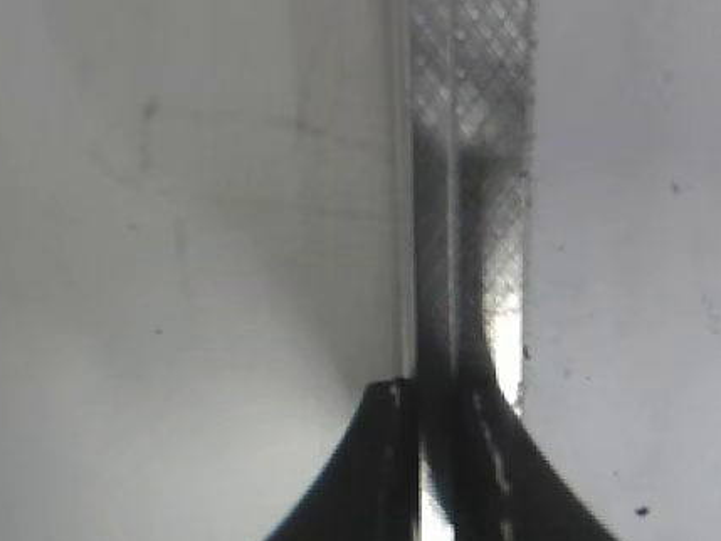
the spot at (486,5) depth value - 0.104 m.
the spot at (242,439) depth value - 0.132 m.
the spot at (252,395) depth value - 0.129 m.
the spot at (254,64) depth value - 0.111 m.
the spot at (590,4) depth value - 0.106 m.
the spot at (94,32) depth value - 0.108 m.
